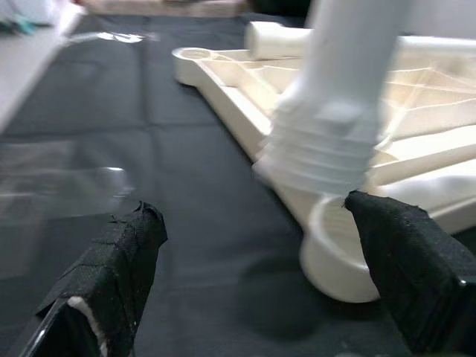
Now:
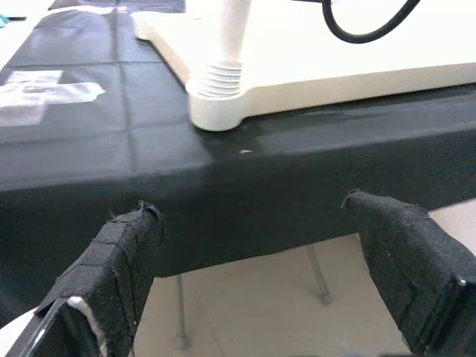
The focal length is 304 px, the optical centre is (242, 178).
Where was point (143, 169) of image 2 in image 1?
out of view
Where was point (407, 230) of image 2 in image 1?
on the gripper
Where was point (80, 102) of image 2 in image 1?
[94, 214]
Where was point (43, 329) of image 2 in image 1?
on the gripper
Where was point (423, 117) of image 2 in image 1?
out of view
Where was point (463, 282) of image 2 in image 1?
on the gripper
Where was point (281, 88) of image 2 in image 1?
hidden
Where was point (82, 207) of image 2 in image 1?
out of view
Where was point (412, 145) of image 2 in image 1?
out of view
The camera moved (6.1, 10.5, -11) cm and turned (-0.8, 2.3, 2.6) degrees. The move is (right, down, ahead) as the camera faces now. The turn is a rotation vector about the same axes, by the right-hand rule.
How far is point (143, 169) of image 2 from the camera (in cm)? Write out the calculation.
Same point in image 1: out of view, so can't triangulate
Depth by eye ≈ 23.4 cm
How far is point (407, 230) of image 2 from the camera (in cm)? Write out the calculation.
Same point in image 1: it moves with the camera, so can't triangulate
Depth by eye ≈ 7.5 cm
